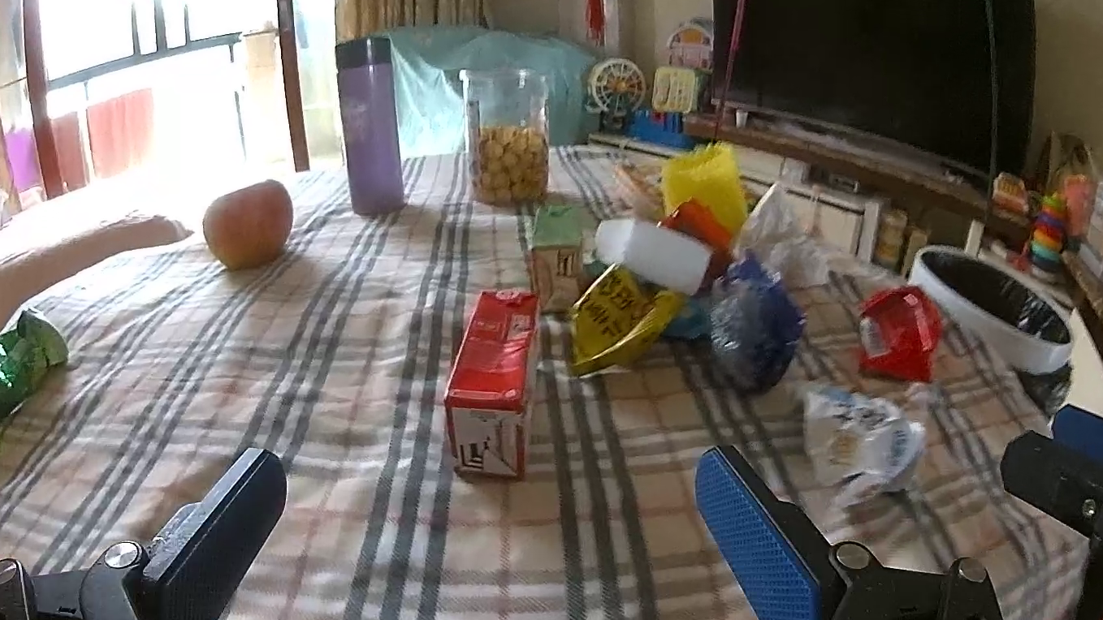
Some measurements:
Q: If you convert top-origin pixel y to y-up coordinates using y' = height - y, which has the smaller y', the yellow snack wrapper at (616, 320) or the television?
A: the yellow snack wrapper
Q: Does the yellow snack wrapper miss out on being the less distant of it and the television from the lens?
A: no
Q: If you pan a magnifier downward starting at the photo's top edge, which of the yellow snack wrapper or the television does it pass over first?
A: the television
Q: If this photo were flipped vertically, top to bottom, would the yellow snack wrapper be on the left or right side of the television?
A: left
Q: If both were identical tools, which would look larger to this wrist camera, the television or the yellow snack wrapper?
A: the yellow snack wrapper
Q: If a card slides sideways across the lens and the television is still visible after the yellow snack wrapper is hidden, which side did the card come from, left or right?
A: left
